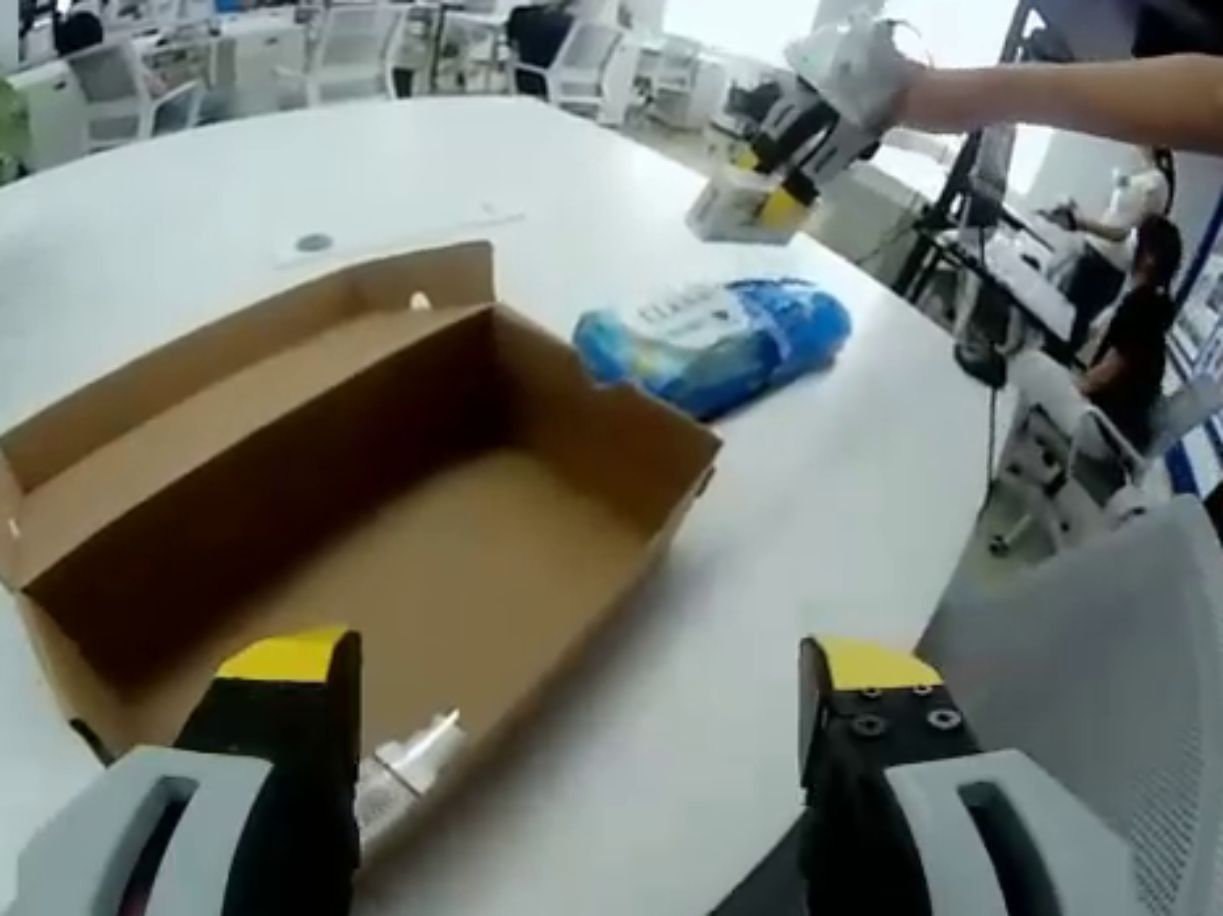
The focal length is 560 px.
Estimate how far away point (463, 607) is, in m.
0.265
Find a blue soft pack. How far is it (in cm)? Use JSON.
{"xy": [709, 347], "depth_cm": 37.0}
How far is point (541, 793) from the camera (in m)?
0.204
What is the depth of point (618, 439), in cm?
30.1
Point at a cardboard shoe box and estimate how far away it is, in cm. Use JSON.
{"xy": [376, 455], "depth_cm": 28.7}
